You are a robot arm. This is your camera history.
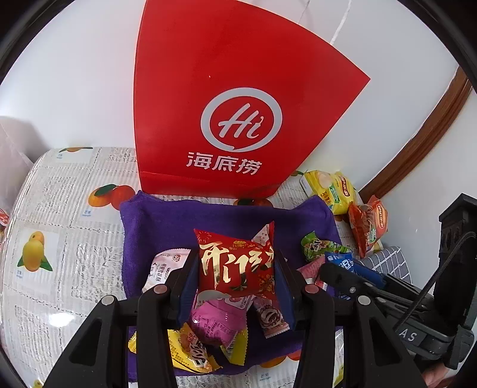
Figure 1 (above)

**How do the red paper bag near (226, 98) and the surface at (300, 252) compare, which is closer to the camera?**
The red paper bag near (226, 98)

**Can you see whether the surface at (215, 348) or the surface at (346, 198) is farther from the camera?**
The surface at (346, 198)

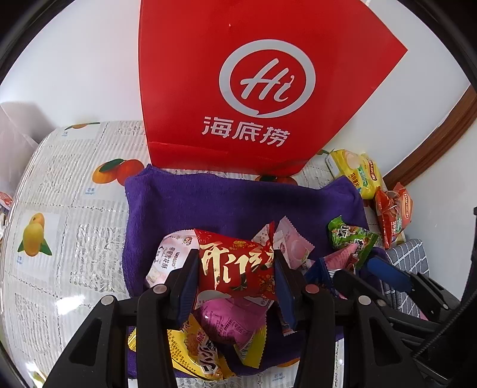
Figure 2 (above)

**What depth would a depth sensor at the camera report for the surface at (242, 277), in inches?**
Approximately 4.1 inches

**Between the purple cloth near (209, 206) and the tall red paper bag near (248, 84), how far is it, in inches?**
Approximately 5.5 inches

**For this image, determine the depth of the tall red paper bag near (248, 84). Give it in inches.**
Approximately 5.0 inches

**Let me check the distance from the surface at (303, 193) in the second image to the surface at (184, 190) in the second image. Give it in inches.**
Approximately 6.1 inches

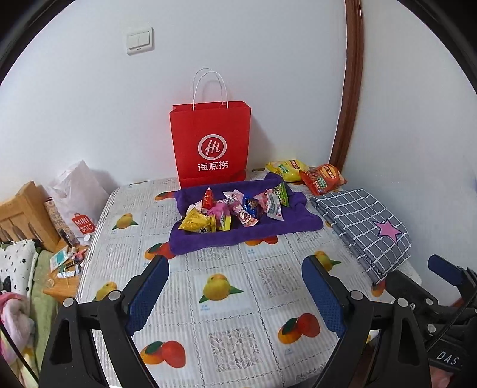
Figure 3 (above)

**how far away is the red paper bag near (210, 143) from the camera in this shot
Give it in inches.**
Approximately 19.7 inches

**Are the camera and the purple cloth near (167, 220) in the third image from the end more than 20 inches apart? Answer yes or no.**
No

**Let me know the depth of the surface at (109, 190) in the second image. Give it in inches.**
Approximately 7.9 inches

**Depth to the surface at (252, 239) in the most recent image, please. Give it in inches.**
Approximately 17.2 inches

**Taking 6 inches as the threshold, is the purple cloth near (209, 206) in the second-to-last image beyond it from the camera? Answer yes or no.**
Yes

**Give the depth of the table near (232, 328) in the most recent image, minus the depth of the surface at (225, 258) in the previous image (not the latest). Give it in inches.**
6.5 inches

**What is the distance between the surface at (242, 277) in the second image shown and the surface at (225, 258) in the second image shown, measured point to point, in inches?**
Approximately 0.6 inches

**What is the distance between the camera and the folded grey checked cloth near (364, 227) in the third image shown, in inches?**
Approximately 17.0 inches

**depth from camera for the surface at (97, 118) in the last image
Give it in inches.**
Approximately 17.4 inches

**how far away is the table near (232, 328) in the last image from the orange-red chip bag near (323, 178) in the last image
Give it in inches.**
Approximately 22.0 inches

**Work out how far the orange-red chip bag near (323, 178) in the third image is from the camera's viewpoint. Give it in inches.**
Approximately 23.6 inches

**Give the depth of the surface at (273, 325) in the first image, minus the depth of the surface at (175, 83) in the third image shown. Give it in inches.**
-10.6 inches

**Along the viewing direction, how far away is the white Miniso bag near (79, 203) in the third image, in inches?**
Approximately 18.1 inches

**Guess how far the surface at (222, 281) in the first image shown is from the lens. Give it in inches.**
Approximately 4.1 inches

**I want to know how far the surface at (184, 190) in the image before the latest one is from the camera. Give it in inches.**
Approximately 7.9 inches

